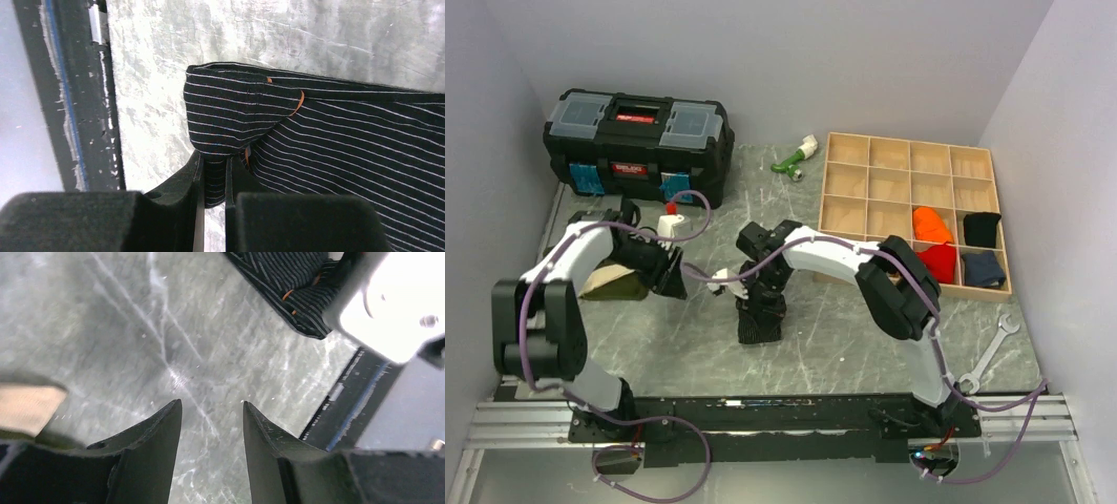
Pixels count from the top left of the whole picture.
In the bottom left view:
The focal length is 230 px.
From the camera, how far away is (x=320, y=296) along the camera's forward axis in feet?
0.728

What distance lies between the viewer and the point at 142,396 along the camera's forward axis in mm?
207

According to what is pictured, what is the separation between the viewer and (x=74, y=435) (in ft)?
0.621

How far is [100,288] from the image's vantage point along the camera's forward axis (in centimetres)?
17.2

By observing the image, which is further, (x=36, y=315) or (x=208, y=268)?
(x=208, y=268)

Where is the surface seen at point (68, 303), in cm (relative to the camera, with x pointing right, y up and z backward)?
(-11.3, 5.6, -16.6)

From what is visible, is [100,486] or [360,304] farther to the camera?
[360,304]

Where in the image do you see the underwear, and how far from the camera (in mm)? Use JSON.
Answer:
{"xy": [294, 283], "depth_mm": 226}

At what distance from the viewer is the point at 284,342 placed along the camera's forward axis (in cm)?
26.5

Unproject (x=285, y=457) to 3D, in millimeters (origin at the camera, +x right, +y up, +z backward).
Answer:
(17, -21, -62)

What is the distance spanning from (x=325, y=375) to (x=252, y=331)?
5.36 inches

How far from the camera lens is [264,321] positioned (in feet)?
0.806

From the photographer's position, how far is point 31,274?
0.153 m

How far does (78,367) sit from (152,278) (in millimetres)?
94

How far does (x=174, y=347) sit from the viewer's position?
20.9 centimetres

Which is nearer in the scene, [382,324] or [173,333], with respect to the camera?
[382,324]

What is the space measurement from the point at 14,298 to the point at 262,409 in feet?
0.798

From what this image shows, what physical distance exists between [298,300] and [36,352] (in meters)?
0.228
